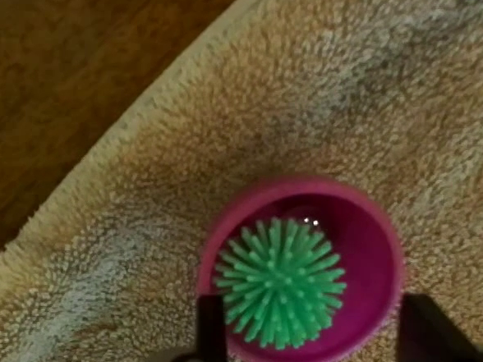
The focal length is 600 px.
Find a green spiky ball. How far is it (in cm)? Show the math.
Position in the image: (278, 272)
Opposite edges: (264, 223), (299, 347)
Apparent span = sqrt((299 - 264)^2 + (347 - 223)^2) = 129 px
True span ≈ 3.8 cm
Depth = focal length * true span / apparent span = 600 * 3.8 / 129 = 17.7 cm
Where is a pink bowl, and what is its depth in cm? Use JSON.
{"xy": [299, 199], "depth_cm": 17.2}
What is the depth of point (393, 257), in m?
0.169
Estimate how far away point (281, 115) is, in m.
0.178
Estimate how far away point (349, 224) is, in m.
0.172
